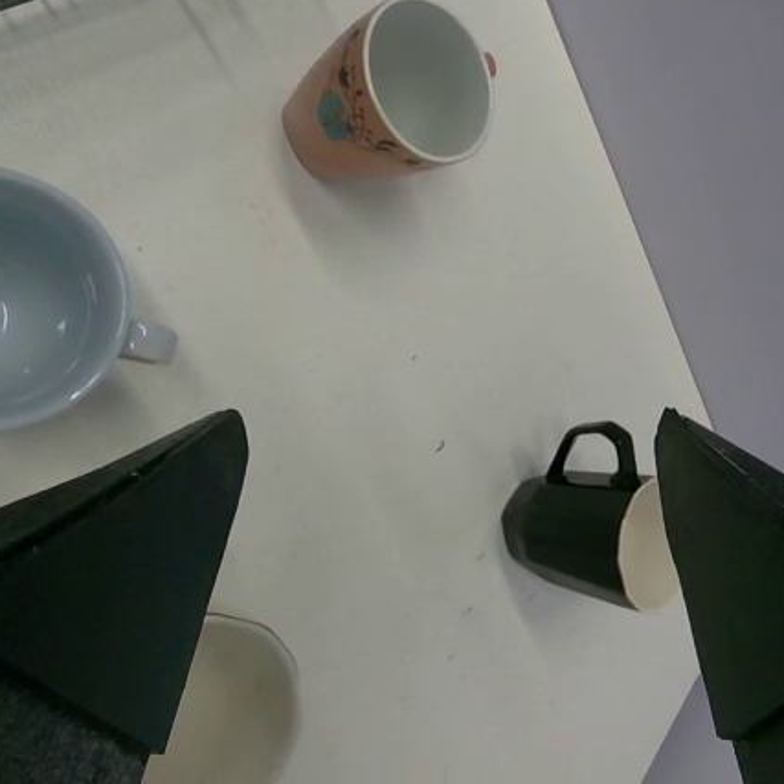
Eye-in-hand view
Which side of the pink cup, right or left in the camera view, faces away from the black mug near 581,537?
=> Left.
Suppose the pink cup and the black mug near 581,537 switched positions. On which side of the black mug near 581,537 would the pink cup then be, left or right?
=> Right.
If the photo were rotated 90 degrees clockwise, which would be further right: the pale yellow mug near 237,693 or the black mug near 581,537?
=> The black mug.
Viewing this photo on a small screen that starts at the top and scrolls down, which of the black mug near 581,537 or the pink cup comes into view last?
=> The black mug.
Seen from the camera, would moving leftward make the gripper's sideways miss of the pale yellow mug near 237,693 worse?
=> No.
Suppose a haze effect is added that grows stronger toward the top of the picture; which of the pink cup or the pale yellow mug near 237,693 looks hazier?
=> The pink cup.
